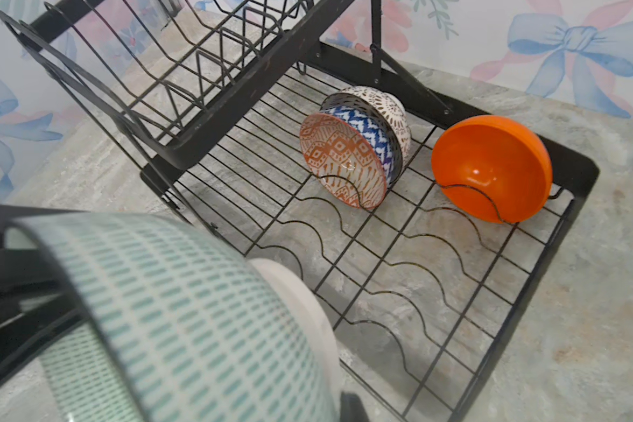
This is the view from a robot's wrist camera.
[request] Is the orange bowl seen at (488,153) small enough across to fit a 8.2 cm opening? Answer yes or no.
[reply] No.
